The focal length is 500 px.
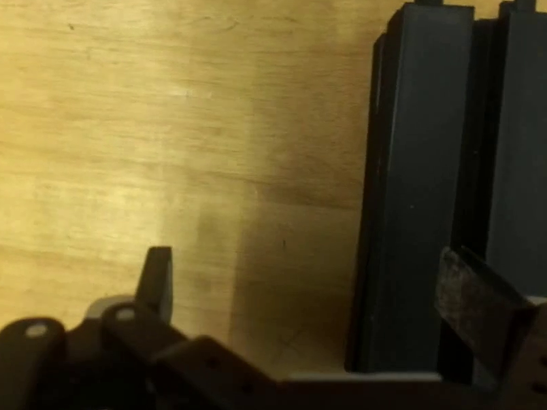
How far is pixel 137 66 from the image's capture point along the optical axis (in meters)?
0.23

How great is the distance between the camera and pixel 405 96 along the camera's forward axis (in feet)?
0.63

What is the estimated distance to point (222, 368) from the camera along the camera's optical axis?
0.09 m

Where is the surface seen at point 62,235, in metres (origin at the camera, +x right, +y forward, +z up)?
(-0.102, 0.232, -0.015)

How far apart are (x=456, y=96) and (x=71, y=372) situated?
0.533 ft

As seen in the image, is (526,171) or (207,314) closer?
(526,171)

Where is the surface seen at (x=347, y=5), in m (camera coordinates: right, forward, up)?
(0.034, 0.235, 0.092)

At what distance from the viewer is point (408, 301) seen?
0.639ft

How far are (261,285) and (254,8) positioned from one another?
0.428ft

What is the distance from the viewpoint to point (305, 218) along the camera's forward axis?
236mm

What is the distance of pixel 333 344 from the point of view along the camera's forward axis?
238 mm

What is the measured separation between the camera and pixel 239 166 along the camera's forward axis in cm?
23.4

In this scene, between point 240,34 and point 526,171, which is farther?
point 240,34

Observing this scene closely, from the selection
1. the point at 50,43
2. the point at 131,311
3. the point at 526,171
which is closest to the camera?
the point at 131,311

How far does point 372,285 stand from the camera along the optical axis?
0.20 meters

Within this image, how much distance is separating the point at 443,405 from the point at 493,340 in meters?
0.05

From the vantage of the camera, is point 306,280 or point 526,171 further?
point 306,280

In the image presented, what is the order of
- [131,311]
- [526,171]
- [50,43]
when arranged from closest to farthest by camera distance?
[131,311]
[526,171]
[50,43]

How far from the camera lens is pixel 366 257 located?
0.21 m

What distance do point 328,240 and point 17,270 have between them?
5.94 inches

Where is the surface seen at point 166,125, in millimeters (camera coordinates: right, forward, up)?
(-51, 232, 38)

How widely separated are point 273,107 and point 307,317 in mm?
100

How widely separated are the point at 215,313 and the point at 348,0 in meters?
0.16
